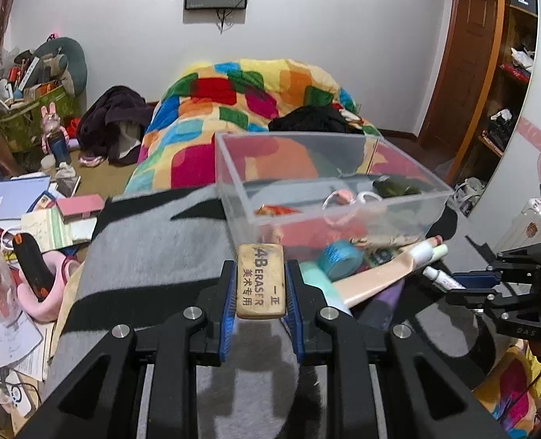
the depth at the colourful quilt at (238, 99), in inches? about 29.0in
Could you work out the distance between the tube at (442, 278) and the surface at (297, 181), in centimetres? about 23.1cm
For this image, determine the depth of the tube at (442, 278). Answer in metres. about 0.188m
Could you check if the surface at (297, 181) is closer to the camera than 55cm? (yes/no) yes
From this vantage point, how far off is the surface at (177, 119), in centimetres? about 65.3cm
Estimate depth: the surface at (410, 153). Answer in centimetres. about 198.4cm
